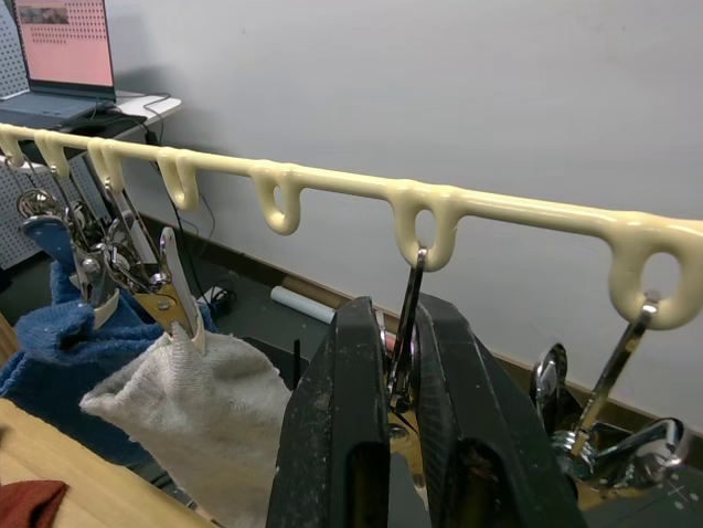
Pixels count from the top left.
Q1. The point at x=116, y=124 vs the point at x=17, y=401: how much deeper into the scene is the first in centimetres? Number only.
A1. 75.5

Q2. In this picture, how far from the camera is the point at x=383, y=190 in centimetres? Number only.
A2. 8.7

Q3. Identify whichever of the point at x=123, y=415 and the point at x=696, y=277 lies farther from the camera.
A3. point at x=123, y=415

